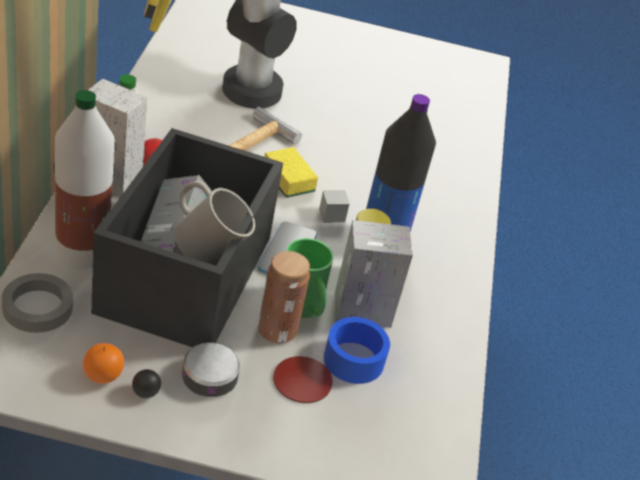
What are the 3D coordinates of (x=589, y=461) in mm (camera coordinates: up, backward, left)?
(-547, -2573, -665)

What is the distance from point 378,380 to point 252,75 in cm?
76.7

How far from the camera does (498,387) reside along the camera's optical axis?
2.710m

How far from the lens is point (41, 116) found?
2376 millimetres

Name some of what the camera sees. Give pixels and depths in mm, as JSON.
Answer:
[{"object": "box", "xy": [373, 272], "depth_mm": 1642}, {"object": "bottle", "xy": [82, 181], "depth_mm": 1591}]

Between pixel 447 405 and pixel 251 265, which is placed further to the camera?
pixel 251 265

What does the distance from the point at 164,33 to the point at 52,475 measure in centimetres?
100.3

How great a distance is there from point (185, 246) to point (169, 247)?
4.9 centimetres

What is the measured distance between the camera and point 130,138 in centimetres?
178.9

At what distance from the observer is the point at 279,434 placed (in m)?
1.522

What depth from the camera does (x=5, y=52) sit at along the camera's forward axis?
6.768 ft

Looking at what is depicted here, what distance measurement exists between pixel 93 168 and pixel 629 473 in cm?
163.0

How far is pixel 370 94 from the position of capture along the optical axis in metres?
2.254

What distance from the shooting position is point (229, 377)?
154.1cm

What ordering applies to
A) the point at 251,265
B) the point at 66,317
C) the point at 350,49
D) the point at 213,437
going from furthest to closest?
the point at 350,49, the point at 251,265, the point at 66,317, the point at 213,437

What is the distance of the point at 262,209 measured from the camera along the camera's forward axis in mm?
1674

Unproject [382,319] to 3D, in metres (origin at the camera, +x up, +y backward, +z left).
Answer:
(-0.130, -1.711, -0.103)

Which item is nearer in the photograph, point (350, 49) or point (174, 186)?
point (174, 186)
